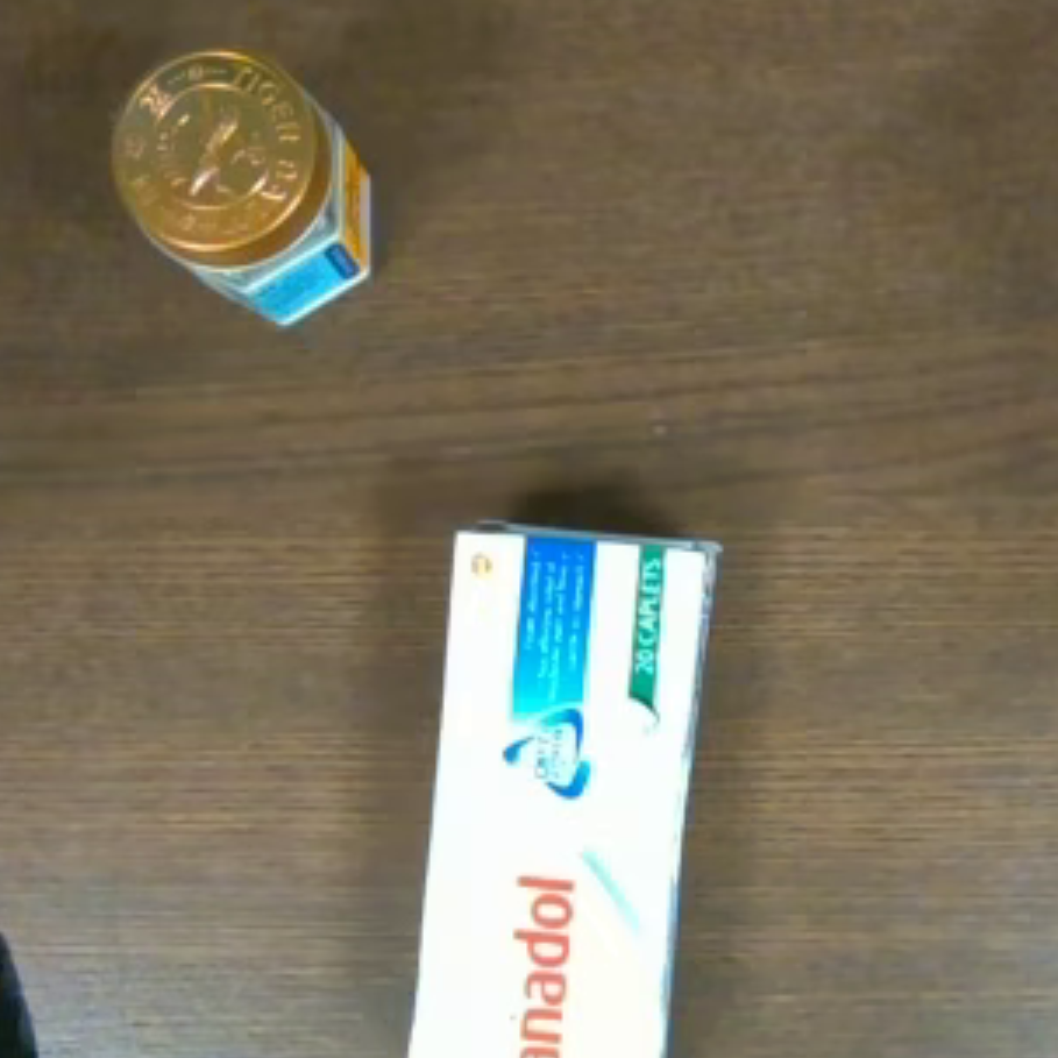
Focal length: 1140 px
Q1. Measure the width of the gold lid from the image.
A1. 0.040 meters.

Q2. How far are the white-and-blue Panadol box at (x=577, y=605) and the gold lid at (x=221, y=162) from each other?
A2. 0.106 meters.

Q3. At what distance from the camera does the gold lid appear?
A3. 0.208 meters.

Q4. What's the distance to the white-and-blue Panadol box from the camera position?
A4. 0.223 meters.

